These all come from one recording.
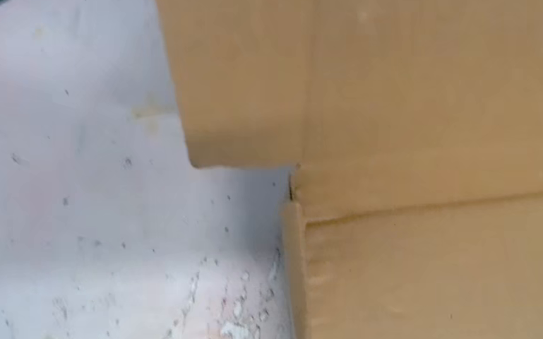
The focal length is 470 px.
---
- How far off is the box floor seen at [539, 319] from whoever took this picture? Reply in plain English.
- Roughly 255 millimeters from the viewpoint.
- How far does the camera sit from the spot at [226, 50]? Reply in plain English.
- 149 millimeters, roughly.
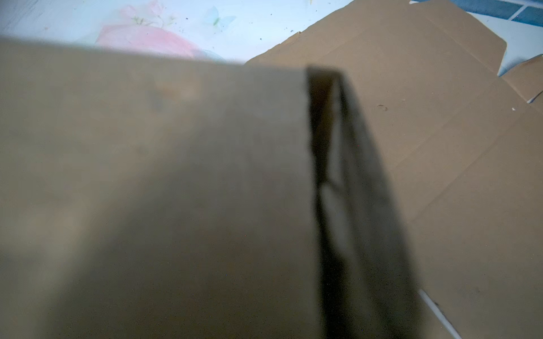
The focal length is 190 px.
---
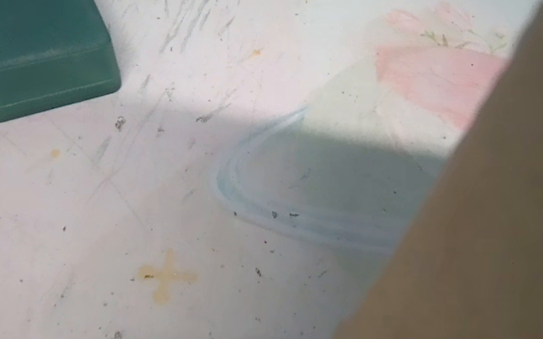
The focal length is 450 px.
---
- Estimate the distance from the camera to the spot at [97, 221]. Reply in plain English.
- 199 millimeters or so.
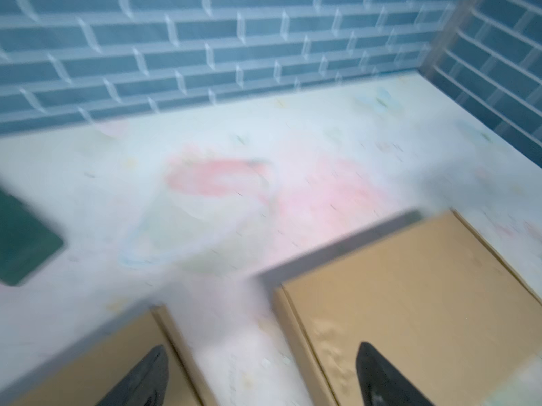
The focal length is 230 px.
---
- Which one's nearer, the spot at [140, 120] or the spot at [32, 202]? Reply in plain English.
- The closer one is the spot at [32, 202].
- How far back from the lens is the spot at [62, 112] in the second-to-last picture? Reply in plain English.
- 234 millimeters, roughly.
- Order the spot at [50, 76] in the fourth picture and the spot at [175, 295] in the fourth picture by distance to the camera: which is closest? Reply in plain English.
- The spot at [175, 295] in the fourth picture.
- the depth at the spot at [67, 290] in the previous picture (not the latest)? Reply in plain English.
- Around 179 millimeters.
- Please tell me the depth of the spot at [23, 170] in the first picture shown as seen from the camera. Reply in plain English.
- The spot at [23, 170] in the first picture shown sits about 264 millimeters away.
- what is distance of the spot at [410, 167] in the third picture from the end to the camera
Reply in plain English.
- I'd estimate 219 millimeters.
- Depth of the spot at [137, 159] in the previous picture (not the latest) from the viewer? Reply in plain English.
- Looks like 222 millimeters.
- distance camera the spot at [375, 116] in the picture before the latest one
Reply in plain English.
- Approximately 258 millimeters.
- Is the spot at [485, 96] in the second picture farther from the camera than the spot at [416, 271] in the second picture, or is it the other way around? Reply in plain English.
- The spot at [485, 96] in the second picture is further away.
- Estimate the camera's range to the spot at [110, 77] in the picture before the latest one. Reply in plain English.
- Its depth is about 239 millimeters.
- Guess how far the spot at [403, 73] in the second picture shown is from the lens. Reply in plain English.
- Its depth is about 252 millimeters.
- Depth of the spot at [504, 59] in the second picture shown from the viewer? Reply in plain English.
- The spot at [504, 59] in the second picture shown sits about 264 millimeters away.
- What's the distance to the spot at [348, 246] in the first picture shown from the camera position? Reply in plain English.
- Maybe 259 millimeters.
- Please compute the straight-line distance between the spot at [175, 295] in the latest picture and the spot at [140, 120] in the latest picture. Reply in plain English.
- About 322 millimeters, straight-line.
